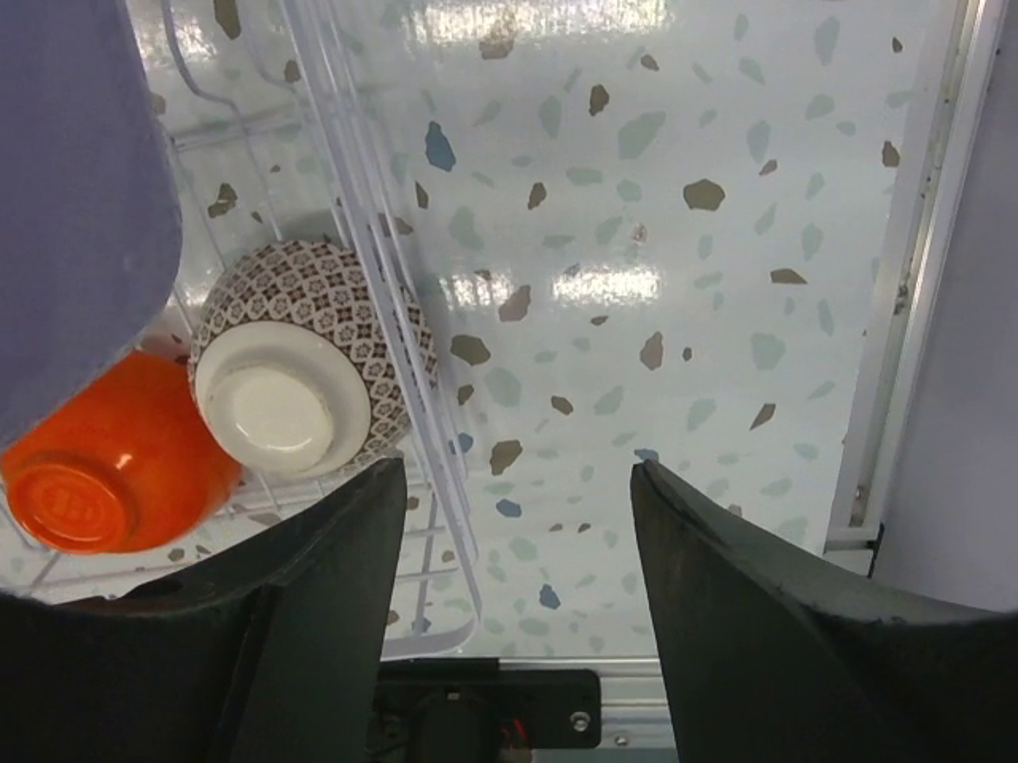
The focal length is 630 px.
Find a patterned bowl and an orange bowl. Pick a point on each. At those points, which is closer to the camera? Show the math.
Patterned bowl: pixel (295, 388), depth ≈ 24.8 cm
Orange bowl: pixel (121, 469), depth ≈ 27.7 cm
Comparison: 24.8 < 27.7
Answer: patterned bowl
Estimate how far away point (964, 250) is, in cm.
31.6
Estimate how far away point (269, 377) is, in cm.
24.7
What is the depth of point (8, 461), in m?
0.284
